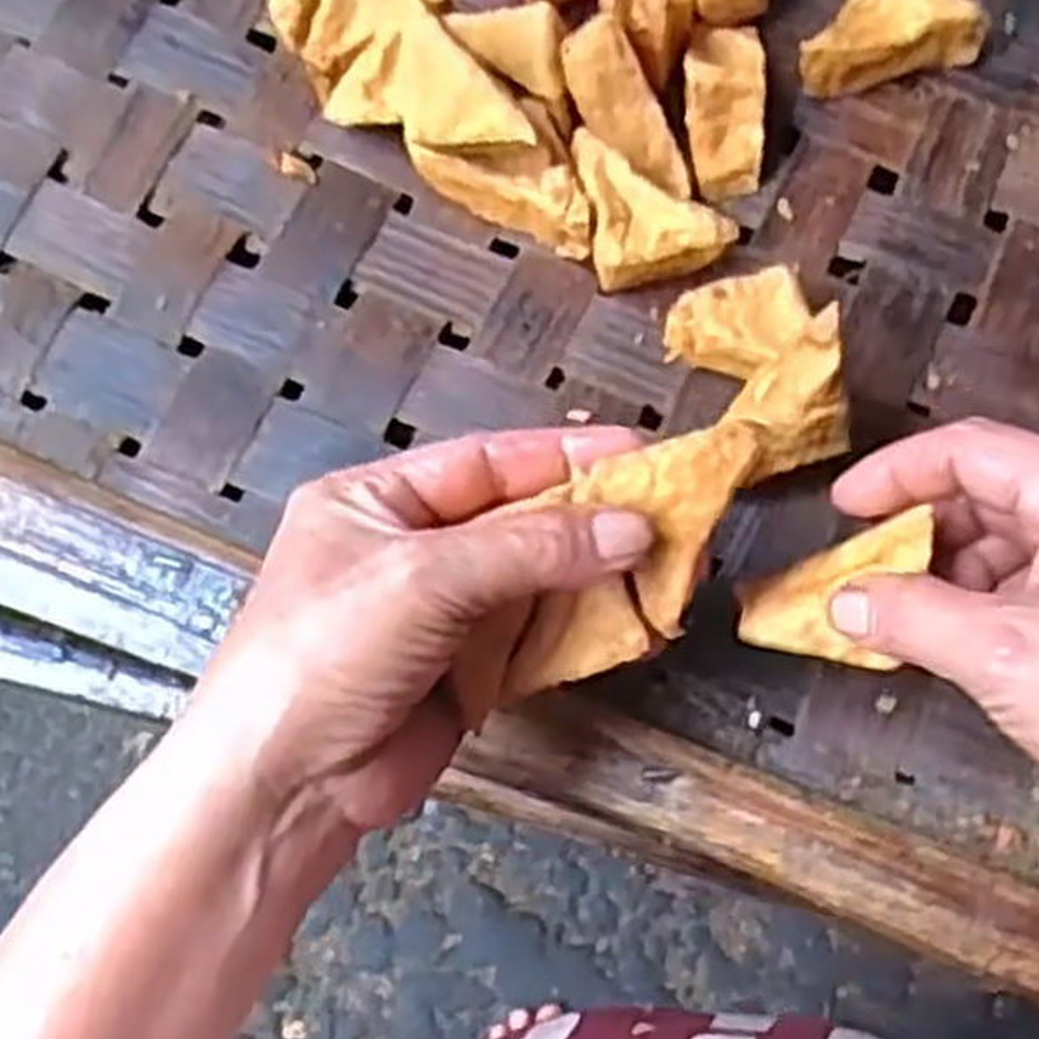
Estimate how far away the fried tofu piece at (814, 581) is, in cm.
39.9
